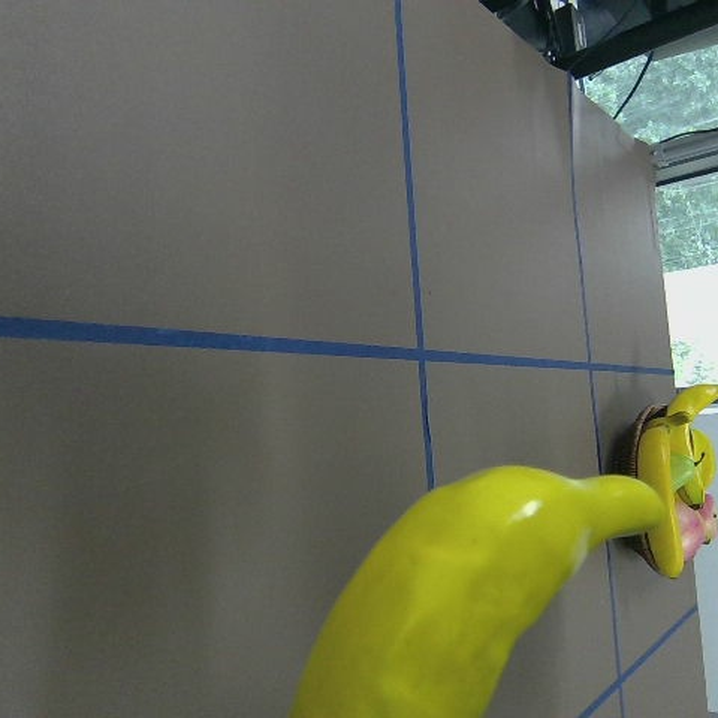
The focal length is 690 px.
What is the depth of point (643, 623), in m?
0.959
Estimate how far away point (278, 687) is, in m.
0.437
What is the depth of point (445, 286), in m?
0.643
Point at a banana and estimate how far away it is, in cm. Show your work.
Position in the image: (419, 634)
Edge pixels: (393, 527), (514, 642)
Size in the image = √((514 - 393)² + (642 - 527)²) = 167 px
Physical size ≈ 3.9 cm
Depth = focal length · physical size / size in the image = 690 · 3.9 / 167 = 16.1 cm
